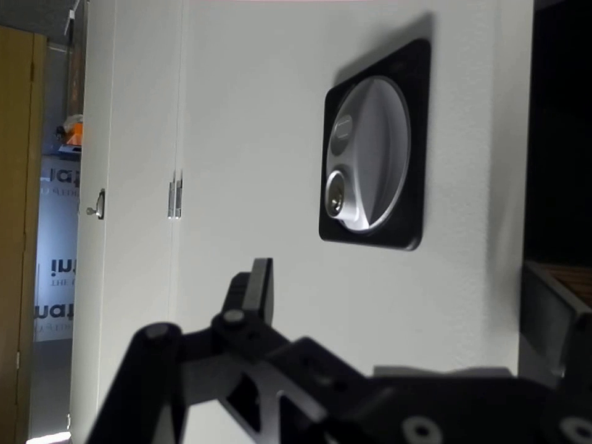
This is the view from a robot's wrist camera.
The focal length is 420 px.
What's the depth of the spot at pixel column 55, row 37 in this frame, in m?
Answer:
2.56
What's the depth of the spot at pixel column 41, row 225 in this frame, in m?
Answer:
2.59
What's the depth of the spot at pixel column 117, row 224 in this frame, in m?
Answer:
1.15
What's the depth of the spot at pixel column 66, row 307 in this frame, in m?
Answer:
2.67
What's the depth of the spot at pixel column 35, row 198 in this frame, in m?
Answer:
2.52
